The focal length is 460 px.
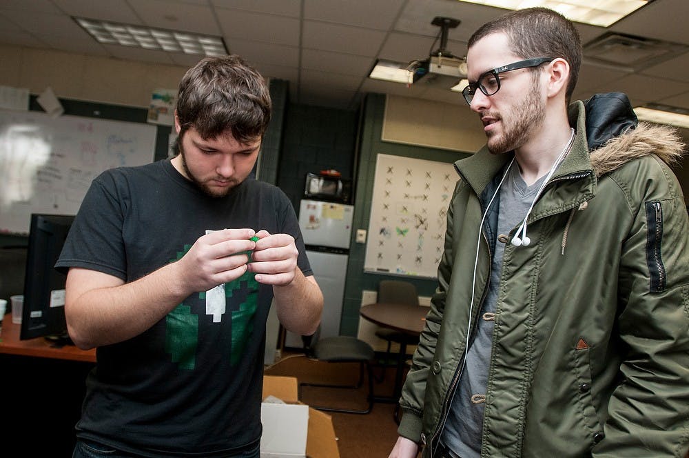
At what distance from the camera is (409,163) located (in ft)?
17.4

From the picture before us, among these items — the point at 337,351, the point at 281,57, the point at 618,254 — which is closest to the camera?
the point at 618,254

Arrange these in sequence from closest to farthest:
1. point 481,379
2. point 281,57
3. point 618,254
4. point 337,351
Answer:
point 618,254 < point 481,379 < point 337,351 < point 281,57

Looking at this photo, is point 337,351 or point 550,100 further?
point 337,351

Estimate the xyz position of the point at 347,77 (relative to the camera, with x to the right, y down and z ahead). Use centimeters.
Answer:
(3, -159, 480)

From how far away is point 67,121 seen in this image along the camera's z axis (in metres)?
4.96

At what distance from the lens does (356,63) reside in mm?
4316

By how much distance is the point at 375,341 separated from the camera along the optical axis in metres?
5.28

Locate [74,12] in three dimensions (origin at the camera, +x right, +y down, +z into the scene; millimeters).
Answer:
(-2269, -1823, 3848)

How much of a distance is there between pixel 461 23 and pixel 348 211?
2459 millimetres

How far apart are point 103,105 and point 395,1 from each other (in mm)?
3580

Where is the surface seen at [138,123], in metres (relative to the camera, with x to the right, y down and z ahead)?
(-2.28, -1.17, 5.05)

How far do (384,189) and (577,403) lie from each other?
4.42 m

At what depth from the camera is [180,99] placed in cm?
103

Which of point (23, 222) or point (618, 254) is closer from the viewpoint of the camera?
point (618, 254)

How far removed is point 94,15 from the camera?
12.7ft

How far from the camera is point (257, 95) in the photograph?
3.41 feet

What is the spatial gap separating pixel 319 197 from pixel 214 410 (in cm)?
431

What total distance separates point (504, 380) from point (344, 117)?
217 inches

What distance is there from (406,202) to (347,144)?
1380 millimetres

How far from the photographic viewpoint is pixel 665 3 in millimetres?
2732

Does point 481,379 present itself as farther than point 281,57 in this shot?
No

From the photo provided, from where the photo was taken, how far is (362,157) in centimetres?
526
